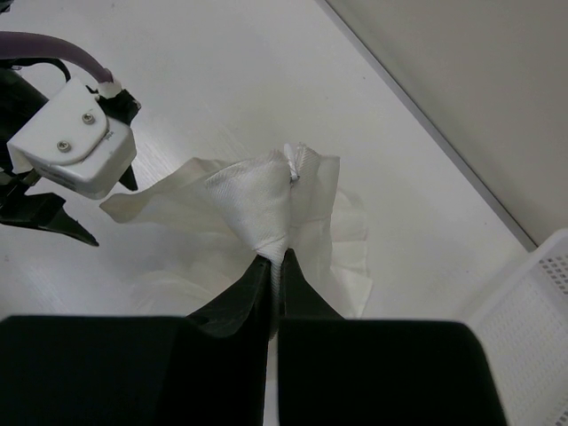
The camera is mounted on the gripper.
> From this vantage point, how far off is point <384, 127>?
roughly 0.584 m
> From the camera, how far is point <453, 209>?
roughly 0.578 m
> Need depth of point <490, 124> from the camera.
roughly 0.516 m
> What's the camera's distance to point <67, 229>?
roughly 0.261 m
